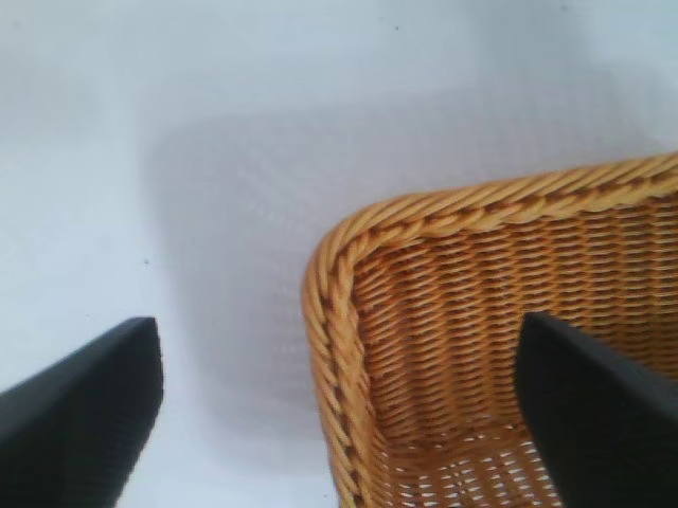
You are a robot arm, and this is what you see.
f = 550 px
The surface at <585, 242> to the basket near <445, 348>, how far? Roughly is fine.
=> 9 centimetres
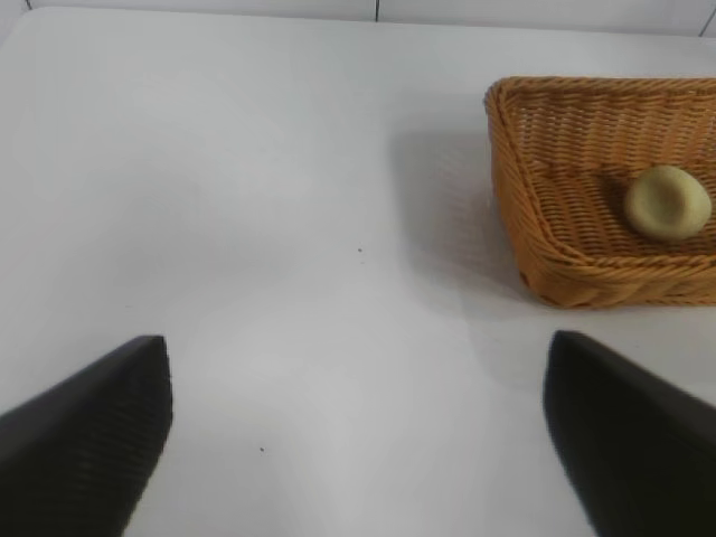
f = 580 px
The surface at <358, 422> to the basket near <526, 214>, how far? Roughly is fine.
=> 17 centimetres
